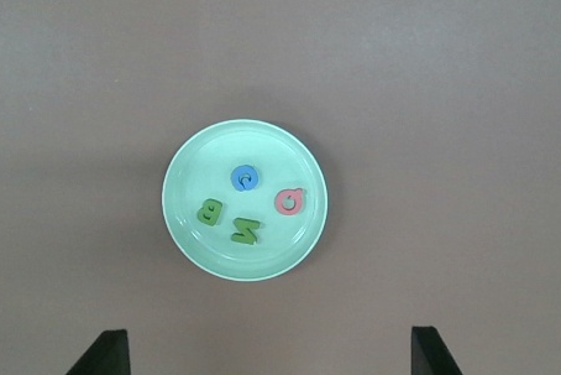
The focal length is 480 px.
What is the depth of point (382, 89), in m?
0.57
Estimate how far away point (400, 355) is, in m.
0.62
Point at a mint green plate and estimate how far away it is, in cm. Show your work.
Location: (251, 234)
Edge pixels: (162, 199), (326, 199)
Apparent span = 326 − 162 = 164 px
Real span ≈ 19.7 cm
Distance from the camera = focal length × real span ÷ apparent span = 480 × 19.7 ÷ 164 = 57.7 cm
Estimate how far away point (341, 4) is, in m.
0.56
